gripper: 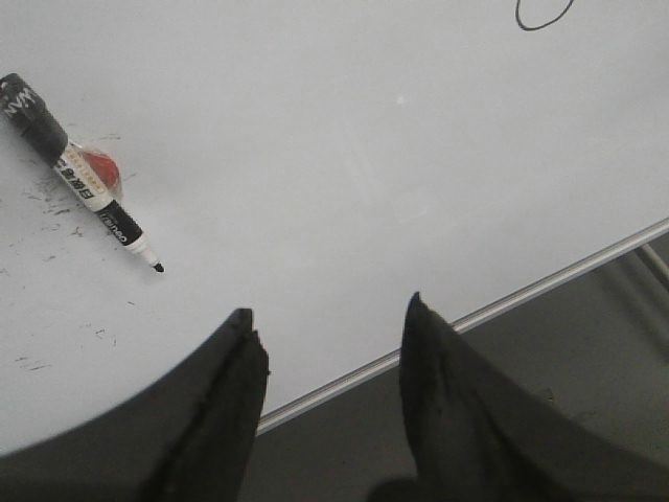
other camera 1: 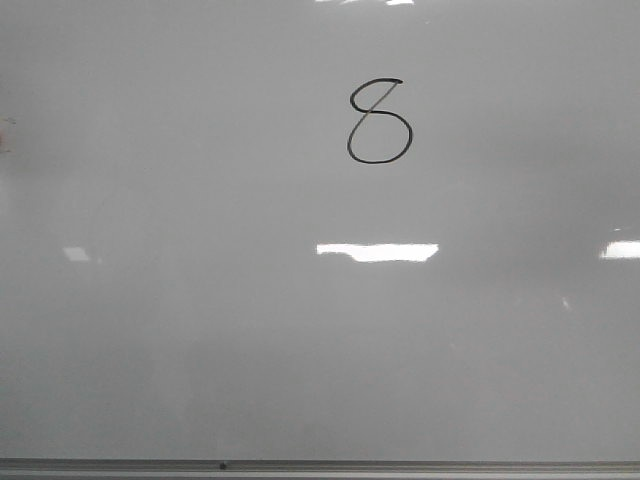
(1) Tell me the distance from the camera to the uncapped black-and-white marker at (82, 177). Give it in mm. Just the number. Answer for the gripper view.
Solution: 289
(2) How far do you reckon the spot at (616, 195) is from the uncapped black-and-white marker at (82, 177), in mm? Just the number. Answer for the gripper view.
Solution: 449
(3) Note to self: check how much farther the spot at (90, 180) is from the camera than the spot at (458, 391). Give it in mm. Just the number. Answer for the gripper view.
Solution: 204
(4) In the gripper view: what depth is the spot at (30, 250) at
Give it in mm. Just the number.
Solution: 323
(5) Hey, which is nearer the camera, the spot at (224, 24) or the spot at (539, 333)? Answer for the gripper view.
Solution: spot at (224, 24)
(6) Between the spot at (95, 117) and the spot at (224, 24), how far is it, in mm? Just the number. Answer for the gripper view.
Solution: 93
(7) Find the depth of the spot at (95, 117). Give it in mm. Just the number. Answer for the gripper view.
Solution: 303
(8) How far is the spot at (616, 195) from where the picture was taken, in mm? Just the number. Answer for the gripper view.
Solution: 483
